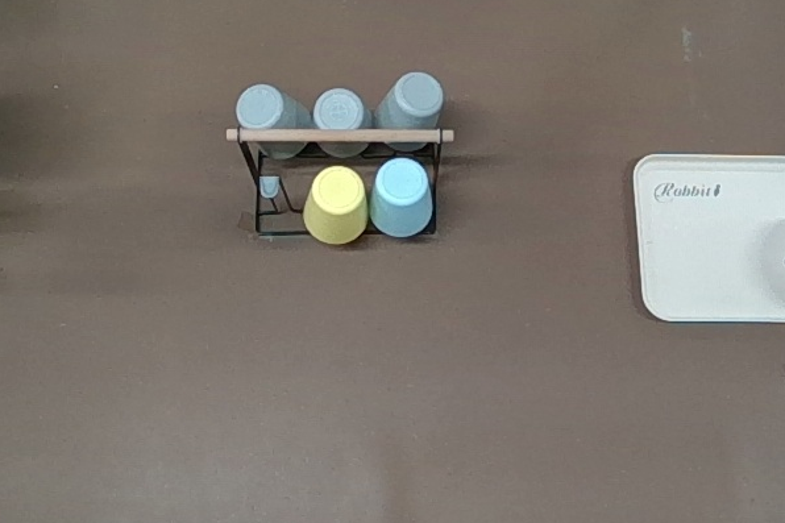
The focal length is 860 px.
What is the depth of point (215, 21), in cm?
121.2
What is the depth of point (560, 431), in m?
1.028
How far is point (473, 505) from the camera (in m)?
0.999
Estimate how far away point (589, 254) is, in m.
1.097
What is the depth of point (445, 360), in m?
1.054
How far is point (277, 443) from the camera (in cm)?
102.3
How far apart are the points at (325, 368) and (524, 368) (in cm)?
24.3
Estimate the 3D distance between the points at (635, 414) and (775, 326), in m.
0.211
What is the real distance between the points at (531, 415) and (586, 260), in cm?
21.0
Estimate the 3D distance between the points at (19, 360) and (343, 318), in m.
0.400
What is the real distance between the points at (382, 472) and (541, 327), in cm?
26.3
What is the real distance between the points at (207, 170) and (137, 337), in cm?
23.4
